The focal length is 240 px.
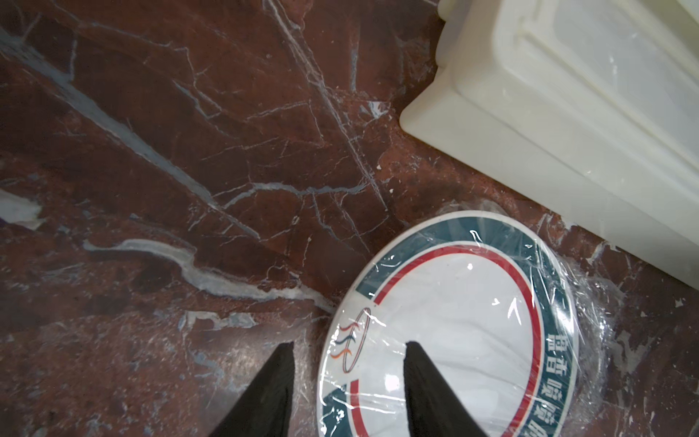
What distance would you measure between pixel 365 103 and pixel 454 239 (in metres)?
0.093

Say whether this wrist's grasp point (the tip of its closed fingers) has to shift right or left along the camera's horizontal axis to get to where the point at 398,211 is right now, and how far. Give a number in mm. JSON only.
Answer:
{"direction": "right", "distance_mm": 32}

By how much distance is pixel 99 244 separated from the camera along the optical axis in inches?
4.54

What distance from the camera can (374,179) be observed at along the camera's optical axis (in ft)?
0.488

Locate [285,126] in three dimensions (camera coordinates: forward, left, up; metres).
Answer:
(0.135, 0.034, 0.047)

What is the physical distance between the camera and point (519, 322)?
0.168 meters

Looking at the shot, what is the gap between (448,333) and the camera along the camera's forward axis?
156 millimetres

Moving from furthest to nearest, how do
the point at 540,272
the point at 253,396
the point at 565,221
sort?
1. the point at 565,221
2. the point at 540,272
3. the point at 253,396

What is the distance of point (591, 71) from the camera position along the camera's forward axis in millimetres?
89

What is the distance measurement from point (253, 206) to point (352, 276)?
0.221 feet

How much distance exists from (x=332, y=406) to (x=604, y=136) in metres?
0.166

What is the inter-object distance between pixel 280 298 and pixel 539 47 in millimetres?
149

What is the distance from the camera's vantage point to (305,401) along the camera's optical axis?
0.462ft

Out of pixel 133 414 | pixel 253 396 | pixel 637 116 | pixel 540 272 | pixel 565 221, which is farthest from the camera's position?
pixel 565 221

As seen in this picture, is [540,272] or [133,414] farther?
[540,272]

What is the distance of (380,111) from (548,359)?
200mm

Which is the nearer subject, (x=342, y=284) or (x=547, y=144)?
(x=547, y=144)

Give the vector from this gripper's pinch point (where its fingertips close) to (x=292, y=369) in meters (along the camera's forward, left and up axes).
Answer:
(0.002, 0.022, -0.006)

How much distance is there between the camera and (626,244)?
0.188 metres

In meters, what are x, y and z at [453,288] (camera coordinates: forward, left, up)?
(0.153, -0.066, -0.042)

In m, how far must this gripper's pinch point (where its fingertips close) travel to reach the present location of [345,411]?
0.063

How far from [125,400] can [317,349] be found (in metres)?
0.094

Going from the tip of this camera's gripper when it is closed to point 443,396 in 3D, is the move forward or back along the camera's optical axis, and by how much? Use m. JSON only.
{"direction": "back", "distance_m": 0.028}

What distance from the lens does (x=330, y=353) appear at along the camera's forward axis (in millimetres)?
128

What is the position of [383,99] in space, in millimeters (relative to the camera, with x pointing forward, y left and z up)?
(149, -21, 67)

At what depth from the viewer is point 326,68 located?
0.140 m
